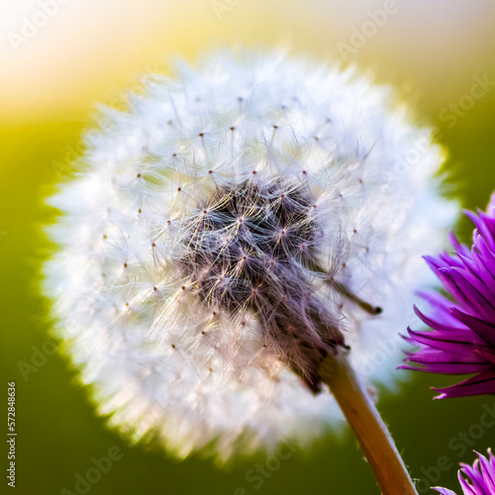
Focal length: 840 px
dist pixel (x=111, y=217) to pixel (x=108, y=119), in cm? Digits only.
1.3
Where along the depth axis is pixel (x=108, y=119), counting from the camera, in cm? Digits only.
9.6
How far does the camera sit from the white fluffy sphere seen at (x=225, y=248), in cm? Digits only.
8.5
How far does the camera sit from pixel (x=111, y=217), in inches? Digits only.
3.5
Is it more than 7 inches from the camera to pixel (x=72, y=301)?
nope
